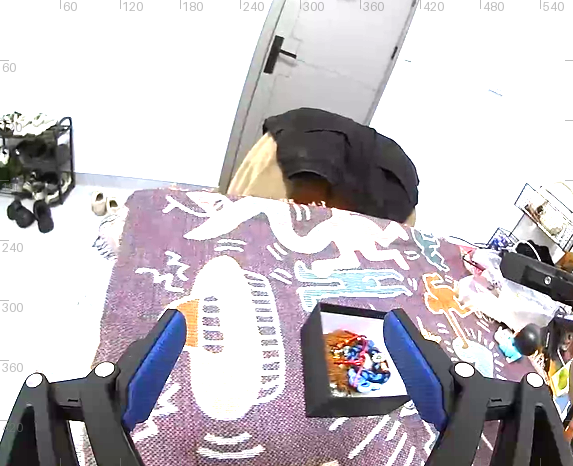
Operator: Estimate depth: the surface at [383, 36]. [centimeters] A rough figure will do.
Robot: Around 137 centimetres
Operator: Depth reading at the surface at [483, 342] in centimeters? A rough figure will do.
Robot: Around 41 centimetres
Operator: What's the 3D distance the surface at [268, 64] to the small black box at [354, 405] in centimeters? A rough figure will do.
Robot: Around 160 centimetres
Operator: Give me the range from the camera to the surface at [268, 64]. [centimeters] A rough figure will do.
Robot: Around 137 centimetres
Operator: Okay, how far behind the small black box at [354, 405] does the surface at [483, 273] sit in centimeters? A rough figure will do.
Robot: Around 29 centimetres
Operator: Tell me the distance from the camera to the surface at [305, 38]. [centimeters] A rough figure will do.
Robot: Around 131 centimetres
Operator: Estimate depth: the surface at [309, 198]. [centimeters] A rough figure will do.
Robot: Around 72 centimetres
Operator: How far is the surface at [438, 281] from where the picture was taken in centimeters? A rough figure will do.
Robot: Around 52 centimetres
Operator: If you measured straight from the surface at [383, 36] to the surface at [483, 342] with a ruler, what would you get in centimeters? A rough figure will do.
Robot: Around 176 centimetres
